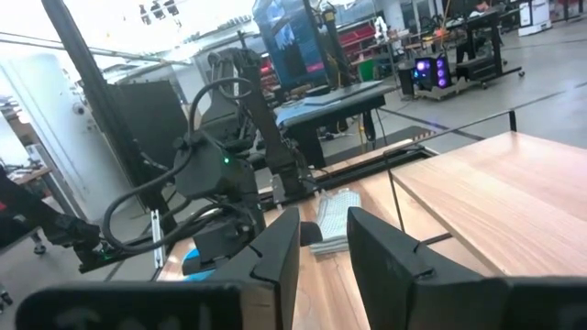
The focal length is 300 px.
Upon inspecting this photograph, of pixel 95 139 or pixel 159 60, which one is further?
pixel 159 60

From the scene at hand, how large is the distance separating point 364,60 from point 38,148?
4.974m

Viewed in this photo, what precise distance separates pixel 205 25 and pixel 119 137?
452.1 cm

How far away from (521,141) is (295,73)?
3.126 feet

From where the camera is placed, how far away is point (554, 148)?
371 mm

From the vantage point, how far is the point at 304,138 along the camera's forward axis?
1.168 m

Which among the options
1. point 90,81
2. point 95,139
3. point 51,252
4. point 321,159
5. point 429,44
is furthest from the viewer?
point 429,44

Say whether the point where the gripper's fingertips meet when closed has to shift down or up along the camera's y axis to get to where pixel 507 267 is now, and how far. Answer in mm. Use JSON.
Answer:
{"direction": "down", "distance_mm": 61}

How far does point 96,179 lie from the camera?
392.3 centimetres

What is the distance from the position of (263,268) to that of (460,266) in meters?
0.043

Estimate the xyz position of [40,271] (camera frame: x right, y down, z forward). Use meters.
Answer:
(-2.626, 1.087, 3.060)

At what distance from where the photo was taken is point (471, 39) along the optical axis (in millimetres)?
4167

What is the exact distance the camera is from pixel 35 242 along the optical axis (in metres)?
3.609

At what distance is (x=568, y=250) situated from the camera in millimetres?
229

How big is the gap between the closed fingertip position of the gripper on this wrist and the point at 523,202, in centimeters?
28.9

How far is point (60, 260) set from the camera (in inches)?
124.38

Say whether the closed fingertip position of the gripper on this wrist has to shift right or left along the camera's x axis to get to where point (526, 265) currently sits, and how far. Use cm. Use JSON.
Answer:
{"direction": "right", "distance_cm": 16.9}

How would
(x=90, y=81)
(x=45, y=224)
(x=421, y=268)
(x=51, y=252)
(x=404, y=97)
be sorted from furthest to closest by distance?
(x=404, y=97) > (x=51, y=252) > (x=45, y=224) > (x=90, y=81) > (x=421, y=268)

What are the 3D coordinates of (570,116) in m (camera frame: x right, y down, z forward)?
(2.476, -0.449, 2.659)

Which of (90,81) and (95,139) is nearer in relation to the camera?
(90,81)

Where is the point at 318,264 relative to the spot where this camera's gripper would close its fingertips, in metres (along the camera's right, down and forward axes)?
(0.034, 0.160, 0.435)

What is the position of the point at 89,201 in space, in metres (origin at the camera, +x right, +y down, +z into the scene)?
(-2.675, 0.449, 3.860)

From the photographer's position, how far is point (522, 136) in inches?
17.05

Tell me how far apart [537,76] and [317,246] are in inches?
183.69

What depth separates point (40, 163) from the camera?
3.619 metres

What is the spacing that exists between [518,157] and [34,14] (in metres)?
4.894

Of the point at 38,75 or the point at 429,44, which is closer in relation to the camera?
the point at 38,75
